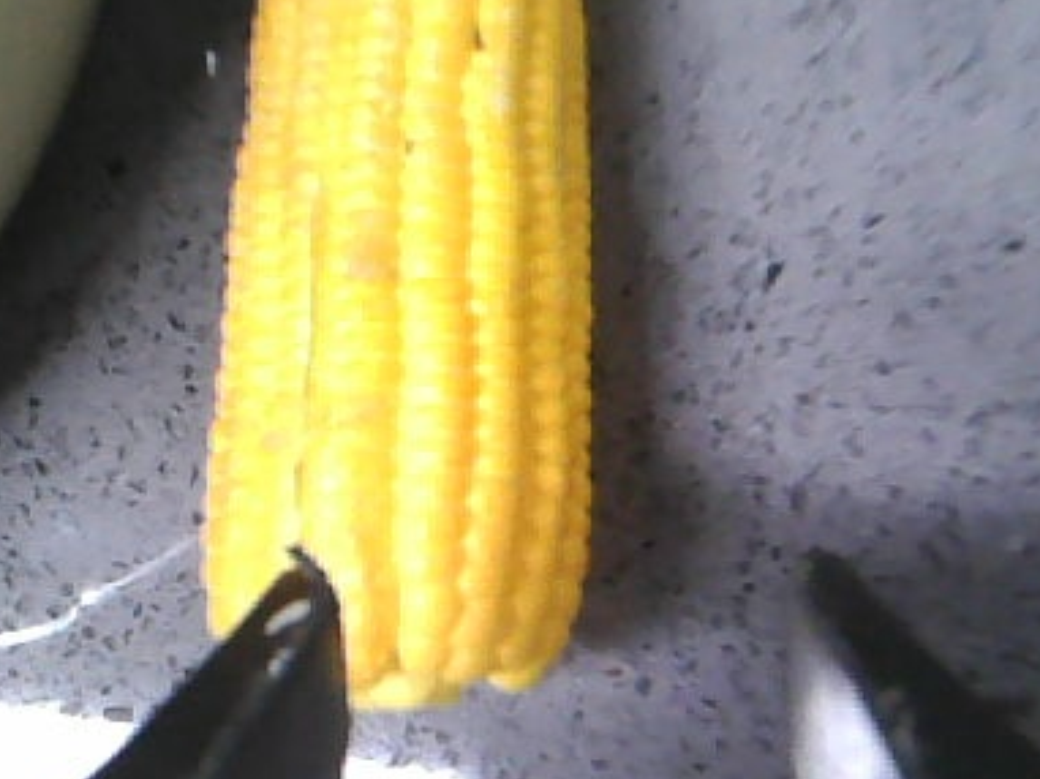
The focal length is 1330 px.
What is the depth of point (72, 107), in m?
0.237
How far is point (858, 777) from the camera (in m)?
0.090
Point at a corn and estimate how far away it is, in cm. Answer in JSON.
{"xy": [398, 437], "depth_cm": 16.3}
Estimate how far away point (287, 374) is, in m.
0.166
